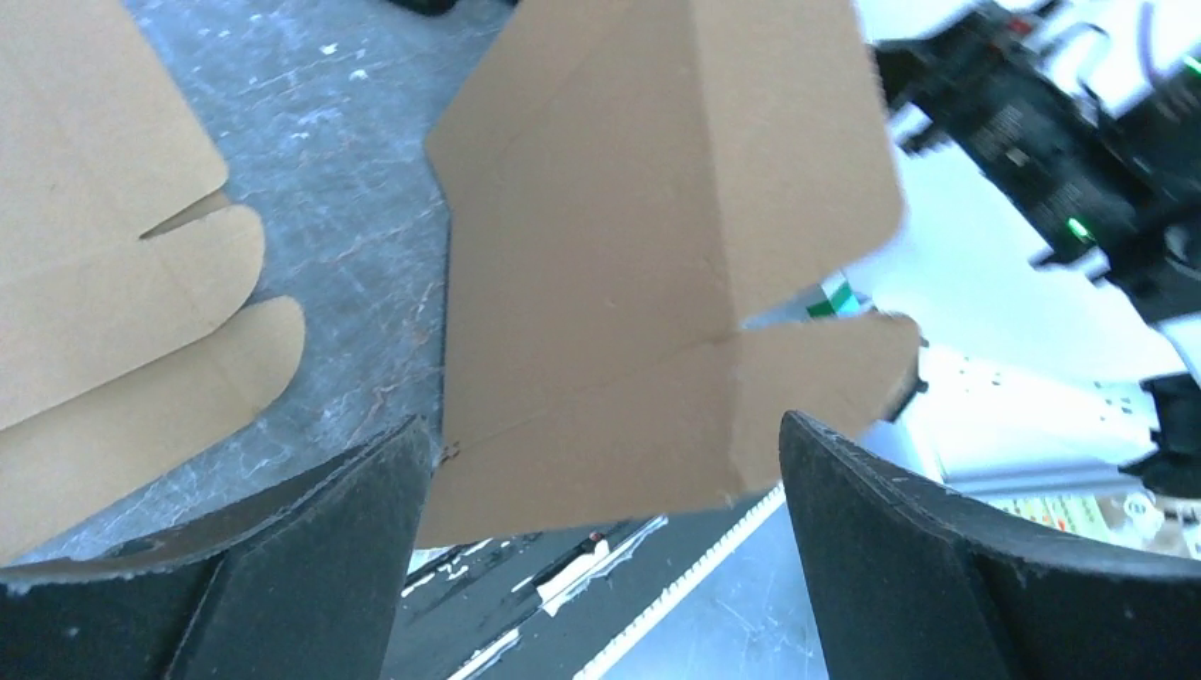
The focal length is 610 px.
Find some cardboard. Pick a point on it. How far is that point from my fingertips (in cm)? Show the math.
Where the fingertips would meet: at (602, 418), depth: about 14.9 cm
Cardboard: at (94, 449), depth: about 28.8 cm
Ahead = object depth - fingertip depth = 28.8 - 14.9 = 13.9 cm
Right of the fingertips: about -24.4 cm
Down from the fingertips: about 3.3 cm
Total distance = sqrt(ahead^2 + right^2 + down^2) = sqrt(13.9^2 + (-24.4)^2 + 3.3^2) = 28.3 cm
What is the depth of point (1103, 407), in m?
0.52
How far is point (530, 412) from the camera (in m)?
0.31
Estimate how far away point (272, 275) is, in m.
0.36
